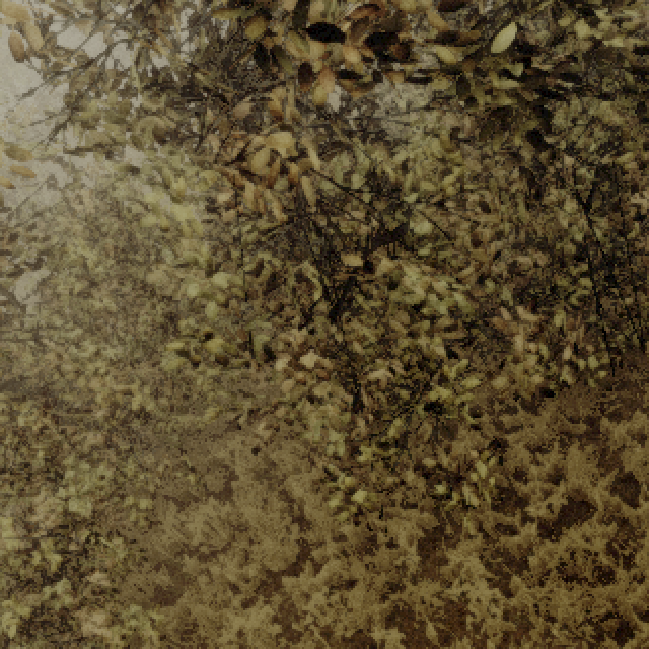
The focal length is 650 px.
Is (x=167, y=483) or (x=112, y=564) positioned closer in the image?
(x=112, y=564)

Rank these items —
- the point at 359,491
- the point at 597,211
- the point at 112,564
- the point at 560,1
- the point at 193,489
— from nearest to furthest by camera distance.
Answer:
the point at 560,1 → the point at 597,211 → the point at 359,491 → the point at 112,564 → the point at 193,489

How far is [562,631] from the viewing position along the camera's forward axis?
591 centimetres

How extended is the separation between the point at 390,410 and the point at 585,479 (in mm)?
2237

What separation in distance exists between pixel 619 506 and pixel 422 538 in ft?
6.88

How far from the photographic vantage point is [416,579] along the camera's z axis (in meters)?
6.98

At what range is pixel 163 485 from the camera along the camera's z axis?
8741mm

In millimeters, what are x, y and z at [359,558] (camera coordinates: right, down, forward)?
(407, 2709, 7390)

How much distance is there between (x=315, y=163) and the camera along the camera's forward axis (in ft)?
10.9

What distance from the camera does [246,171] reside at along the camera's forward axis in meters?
3.25

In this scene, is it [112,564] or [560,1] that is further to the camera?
[112,564]

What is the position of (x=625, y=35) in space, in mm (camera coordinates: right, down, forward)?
(1773, -1694, 3911)

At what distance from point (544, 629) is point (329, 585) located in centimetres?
233

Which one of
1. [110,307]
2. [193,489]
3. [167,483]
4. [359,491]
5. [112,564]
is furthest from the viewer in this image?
[167,483]

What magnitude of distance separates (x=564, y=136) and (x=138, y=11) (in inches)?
148

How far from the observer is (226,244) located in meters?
5.58

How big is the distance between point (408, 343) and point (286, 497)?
4.20 m

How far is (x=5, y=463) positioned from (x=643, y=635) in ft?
19.5

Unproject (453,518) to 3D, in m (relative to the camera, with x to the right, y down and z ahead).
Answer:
(1.46, 2.22, 7.34)

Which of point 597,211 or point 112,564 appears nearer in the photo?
point 597,211

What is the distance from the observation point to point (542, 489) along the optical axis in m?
7.03

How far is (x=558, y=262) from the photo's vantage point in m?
6.12

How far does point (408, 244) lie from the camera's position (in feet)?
14.2
